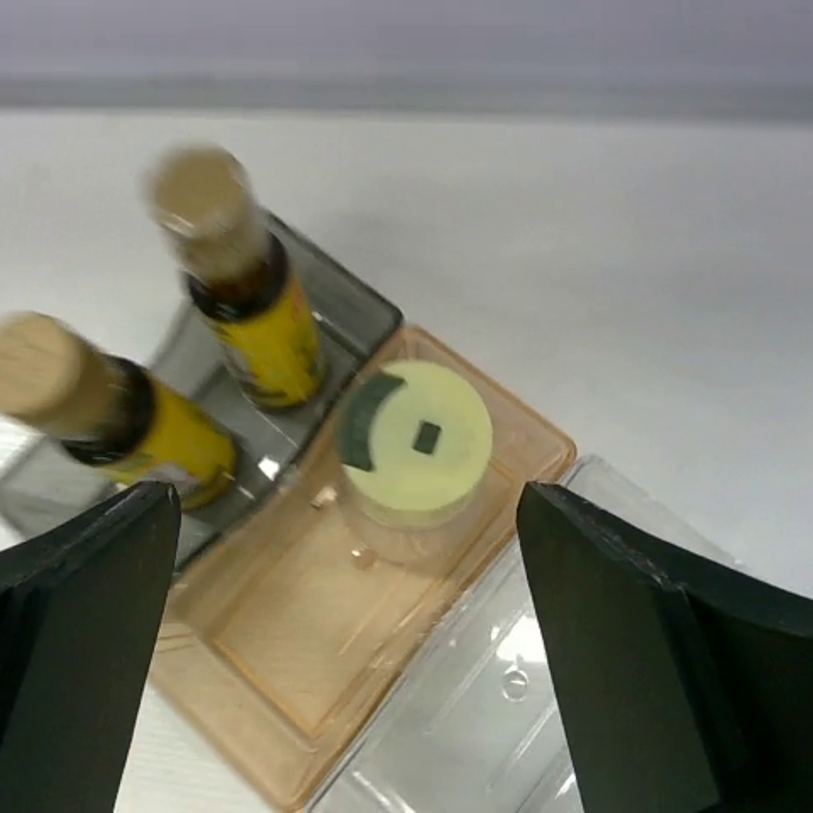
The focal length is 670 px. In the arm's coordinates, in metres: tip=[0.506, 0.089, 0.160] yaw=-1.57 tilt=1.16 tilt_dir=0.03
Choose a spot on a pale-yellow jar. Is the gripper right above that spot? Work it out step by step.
Pale-yellow jar: pixel (417, 444)
Spot straight below the gripper: (373, 552)
Offset right in the picture ≈ 0.018 m
Offset up in the picture ≈ 0.023 m
Picture right, in the arm's axes = (cos(yaw), sin(yaw)) = (cos(-1.57), sin(-1.57)) = (0.001, -1.000)
Picture up, in the arm's axes = (-sin(yaw), cos(yaw)) = (1.000, 0.001)
Move = offset right · picture right + offset up · picture up = 0.018 · (0.001, -1.000) + 0.023 · (1.000, 0.001) = (0.023, -0.018) m
Target = tip + move = (0.506, 0.089) + (0.023, -0.018) = (0.529, 0.071) m
Length of the move = √(0.023² + (-0.018)²) = 0.029 m
Lined up (within 0.02 m)? 0.029 ≥ 0.02, so no
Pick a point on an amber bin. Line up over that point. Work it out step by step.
Amber bin: pixel (300, 678)
Spot straight below the gripper: (373, 552)
Offset right in the picture ≈ -0.033 m
Offset up in the picture ≈ -0.051 m
Picture right, in the arm's axes = (cos(yaw), sin(yaw)) = (cos(-1.57), sin(-1.57)) = (0.001, -1.000)
Picture up, in the arm's axes = (-sin(yaw), cos(yaw)) = (1.000, 0.001)
Move = offset right · picture right + offset up · picture up = -0.033 · (0.001, -1.000) + (-0.051) · (1.000, 0.001) = (-0.051, 0.033) m
Target = tip + move = (0.506, 0.089) + (-0.051, 0.033) = (0.455, 0.122) m
Length of the move = √((-0.051)² + 0.033²) = 0.061 m
Already lined up (within 0.02 m)? 0.061 ≥ 0.02, so no
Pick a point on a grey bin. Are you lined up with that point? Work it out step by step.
Grey bin: pixel (359, 314)
Spot straight below the gripper: (373, 552)
Offset right in the picture ≈ -0.002 m
Offset up in the picture ≈ 0.090 m
Picture right, in the arm's axes = (cos(yaw), sin(yaw)) = (cos(-1.57), sin(-1.57)) = (0.001, -1.000)
Picture up, in the arm's axes = (-sin(yaw), cos(yaw)) = (1.000, 0.001)
Move = offset right · picture right + offset up · picture up = -0.002 · (0.001, -1.000) + 0.090 · (1.000, 0.001) = (0.090, 0.002) m
Target = tip + move = (0.506, 0.089) + (0.090, 0.002) = (0.596, 0.091) m
Length of the move = √(0.090² + 0.002²) = 0.090 m
Lined up (within 0.02 m)? 0.090 ≥ 0.02, so no
